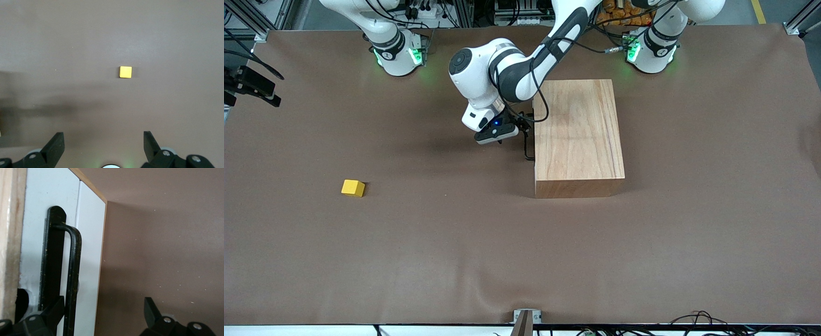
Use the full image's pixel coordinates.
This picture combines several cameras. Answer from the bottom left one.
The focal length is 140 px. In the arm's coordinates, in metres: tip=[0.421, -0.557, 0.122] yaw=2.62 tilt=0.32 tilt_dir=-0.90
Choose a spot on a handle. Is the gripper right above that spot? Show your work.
Handle: pixel (73, 272)
Going straight down, the gripper lands at: (126, 284)
Gap right in the image: about -0.023 m
Gap up in the image: about 0.041 m
Image right, in the arm's axes = (cos(yaw), sin(yaw)) = (cos(2.62), sin(2.62)) = (-0.867, 0.498)
Image up, in the arm's axes = (-sin(yaw), cos(yaw)) = (-0.498, -0.867)
Move = gap right * image right + gap up * image up = -0.023 * (-0.867, 0.498) + 0.041 * (-0.498, -0.867) = (0.000, -0.047) m
Goal = tip + move = (0.421, -0.557) + (0.000, -0.047) = (0.421, -0.604) m
Distance to move = sqrt(0.000^2 + (-0.047)^2) = 0.047 m
Lined up (within 0.02 m)? 0.047 >= 0.02, so no
